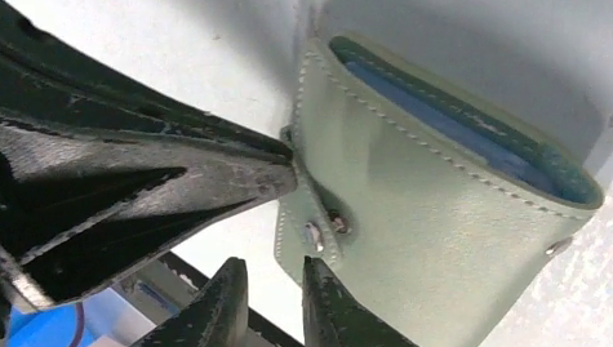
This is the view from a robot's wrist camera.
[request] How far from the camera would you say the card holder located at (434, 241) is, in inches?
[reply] 5.6 in
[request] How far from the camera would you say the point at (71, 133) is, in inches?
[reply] 4.9 in
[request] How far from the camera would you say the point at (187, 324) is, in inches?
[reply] 3.7 in
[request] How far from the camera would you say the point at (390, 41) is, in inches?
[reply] 5.4 in
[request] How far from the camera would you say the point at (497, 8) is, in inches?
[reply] 4.6 in
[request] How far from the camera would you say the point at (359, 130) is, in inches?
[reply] 5.6 in
